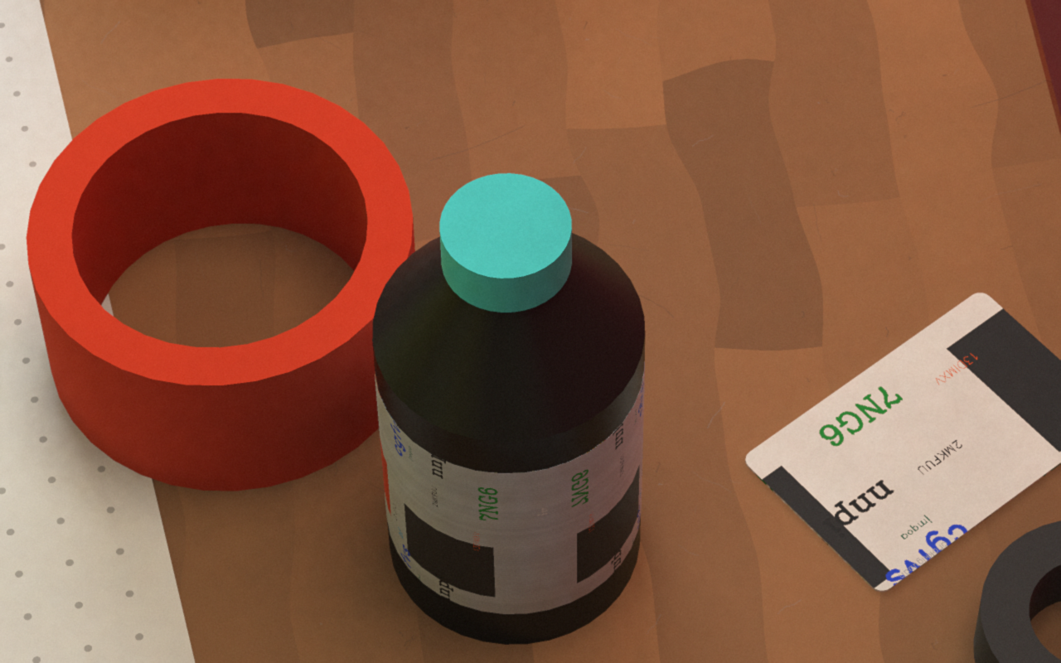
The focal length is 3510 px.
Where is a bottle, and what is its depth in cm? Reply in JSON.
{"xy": [511, 418], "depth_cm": 80.8}
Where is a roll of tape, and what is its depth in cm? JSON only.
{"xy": [193, 185], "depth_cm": 94.5}
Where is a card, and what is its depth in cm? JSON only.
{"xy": [922, 442], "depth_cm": 91.7}
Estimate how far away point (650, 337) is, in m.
0.939
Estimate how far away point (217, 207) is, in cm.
95.5
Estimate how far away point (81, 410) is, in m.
0.911
